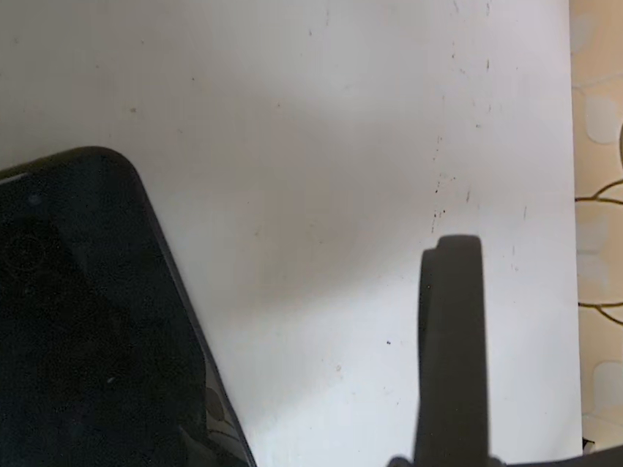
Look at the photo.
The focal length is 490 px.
(1) Checking: how far is the point at x=19, y=135 from my camera right now? Roughly is fine.
Solution: Roughly 17 cm
(2) Checking: how far is the point at x=564, y=143 from my camera right now? Roughly is fine.
Solution: Roughly 53 cm
(3) Checking: how far is the point at x=18, y=15 from my camera right now? Roughly is fine.
Solution: Roughly 17 cm
(4) Checking: how far is the point at x=129, y=219 from my camera right now? Roughly is fine.
Solution: Roughly 19 cm
(5) Checking: how far is the point at x=32, y=438 from my camera right now? Roughly is fine.
Solution: Roughly 17 cm
